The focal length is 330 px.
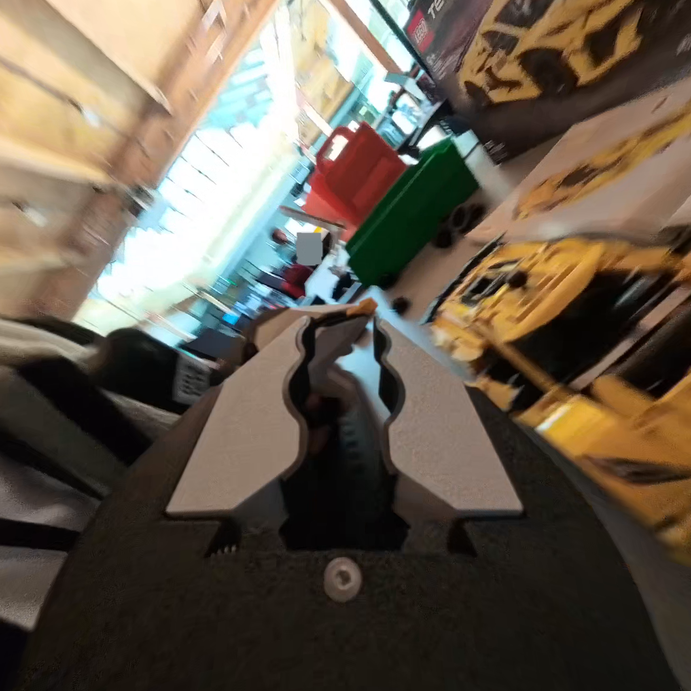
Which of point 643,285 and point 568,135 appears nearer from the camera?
point 643,285

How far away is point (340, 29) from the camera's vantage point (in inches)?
200.29

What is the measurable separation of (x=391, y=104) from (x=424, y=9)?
4.080 m

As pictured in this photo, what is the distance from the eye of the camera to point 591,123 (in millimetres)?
401

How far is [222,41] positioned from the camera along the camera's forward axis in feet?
14.523

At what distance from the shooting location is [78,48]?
3.174 metres

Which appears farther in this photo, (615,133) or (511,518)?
(615,133)

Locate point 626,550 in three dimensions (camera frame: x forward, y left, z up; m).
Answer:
(0.139, -0.124, -0.090)

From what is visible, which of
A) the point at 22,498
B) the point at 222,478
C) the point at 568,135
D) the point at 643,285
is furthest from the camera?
the point at 568,135

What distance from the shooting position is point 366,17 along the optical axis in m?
4.791

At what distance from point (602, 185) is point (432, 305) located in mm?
189

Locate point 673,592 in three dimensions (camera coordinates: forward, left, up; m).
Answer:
(0.121, -0.126, -0.095)

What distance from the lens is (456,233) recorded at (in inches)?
21.60

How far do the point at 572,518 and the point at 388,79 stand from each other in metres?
4.200

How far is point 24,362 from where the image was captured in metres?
0.255

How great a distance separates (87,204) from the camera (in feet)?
15.282

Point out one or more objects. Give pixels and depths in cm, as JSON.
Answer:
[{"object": "car", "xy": [591, 345], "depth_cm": 16.9}, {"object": "red bag", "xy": [355, 176], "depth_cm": 111.4}, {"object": "green bin", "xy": [414, 214], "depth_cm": 61.0}]

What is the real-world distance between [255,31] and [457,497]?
6.161 m
